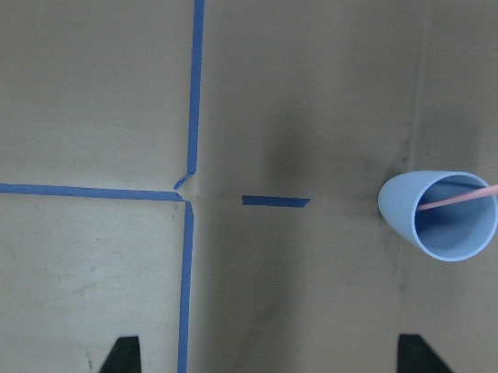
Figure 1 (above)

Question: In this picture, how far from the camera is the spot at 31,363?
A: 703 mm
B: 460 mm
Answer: B

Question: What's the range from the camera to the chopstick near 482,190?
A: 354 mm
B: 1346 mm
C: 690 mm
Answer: A

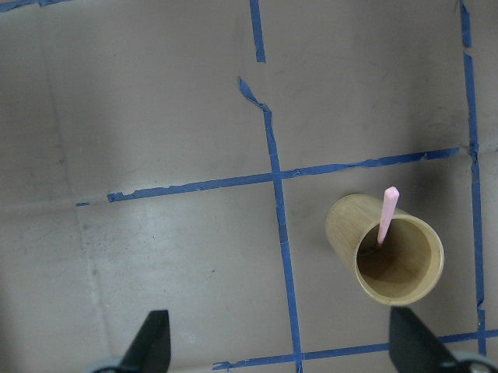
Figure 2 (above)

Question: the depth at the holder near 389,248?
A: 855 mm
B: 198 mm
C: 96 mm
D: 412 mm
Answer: D

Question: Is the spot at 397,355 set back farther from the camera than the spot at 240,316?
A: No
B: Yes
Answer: A

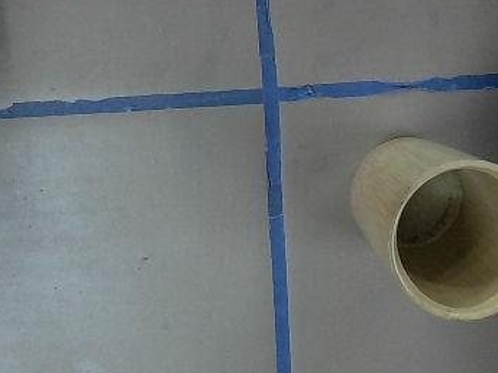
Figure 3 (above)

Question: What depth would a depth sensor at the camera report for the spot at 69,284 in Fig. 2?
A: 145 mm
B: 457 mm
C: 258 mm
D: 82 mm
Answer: B

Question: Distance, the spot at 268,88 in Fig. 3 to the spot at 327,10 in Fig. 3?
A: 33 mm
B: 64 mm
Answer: B

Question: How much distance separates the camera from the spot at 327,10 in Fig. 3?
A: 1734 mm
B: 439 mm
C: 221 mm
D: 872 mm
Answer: B

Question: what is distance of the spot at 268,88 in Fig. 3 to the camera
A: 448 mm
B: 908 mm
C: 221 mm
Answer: A

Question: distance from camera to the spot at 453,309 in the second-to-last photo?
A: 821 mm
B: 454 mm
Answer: B

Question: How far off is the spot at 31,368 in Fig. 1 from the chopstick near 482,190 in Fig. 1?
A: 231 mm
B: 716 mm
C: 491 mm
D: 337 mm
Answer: C

